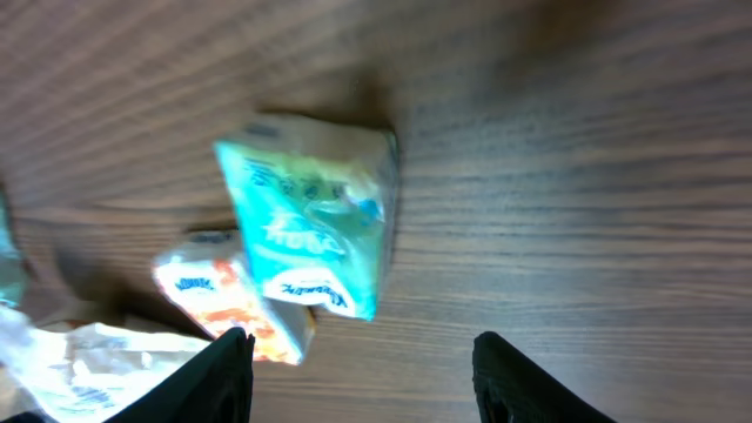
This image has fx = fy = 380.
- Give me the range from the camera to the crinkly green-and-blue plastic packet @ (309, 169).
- Looks like 4.4 in.
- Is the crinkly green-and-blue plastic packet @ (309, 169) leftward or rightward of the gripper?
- Pretty sure it's left.
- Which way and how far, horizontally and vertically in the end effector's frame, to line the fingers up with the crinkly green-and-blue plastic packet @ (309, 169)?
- Move the gripper 0.7 in left and 1.4 in up.
